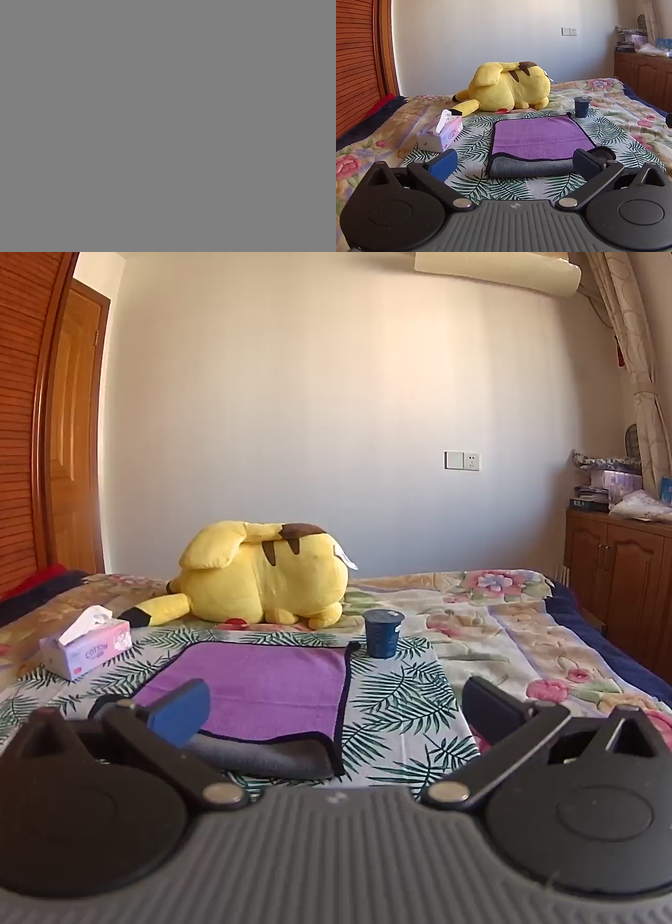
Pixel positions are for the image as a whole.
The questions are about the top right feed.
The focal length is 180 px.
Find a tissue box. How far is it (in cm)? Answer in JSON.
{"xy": [440, 134], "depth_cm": 45.1}
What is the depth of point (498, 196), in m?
0.31
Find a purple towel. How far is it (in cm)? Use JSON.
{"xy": [539, 137], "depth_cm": 52.6}
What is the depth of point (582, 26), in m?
1.70
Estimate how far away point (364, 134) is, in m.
0.49
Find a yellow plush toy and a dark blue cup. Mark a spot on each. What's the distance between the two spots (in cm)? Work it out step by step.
Yellow plush toy: at (510, 89), depth ≈ 80.4 cm
Dark blue cup: at (581, 107), depth ≈ 64.1 cm
Difference in the image plane ≈ 28.4 cm
Depth difference = 80.4 - 64.1 = 16.3 cm
Straight-line distance = √(difference in the image plane² + depth difference²) = √(28.4² + 16.3²) = 32.7 cm
